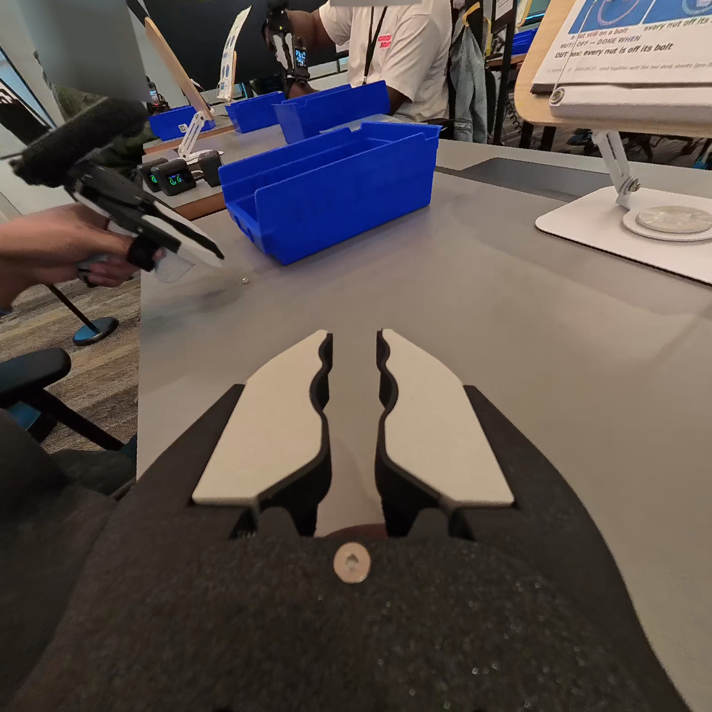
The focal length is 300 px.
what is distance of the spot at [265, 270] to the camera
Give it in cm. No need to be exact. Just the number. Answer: 43
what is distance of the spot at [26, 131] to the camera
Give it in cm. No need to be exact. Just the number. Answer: 158
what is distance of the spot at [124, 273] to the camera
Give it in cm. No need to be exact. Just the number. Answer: 35
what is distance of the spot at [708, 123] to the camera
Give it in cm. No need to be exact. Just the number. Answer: 21
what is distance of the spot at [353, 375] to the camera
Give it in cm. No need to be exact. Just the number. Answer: 26
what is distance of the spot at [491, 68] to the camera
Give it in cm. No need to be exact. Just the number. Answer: 141
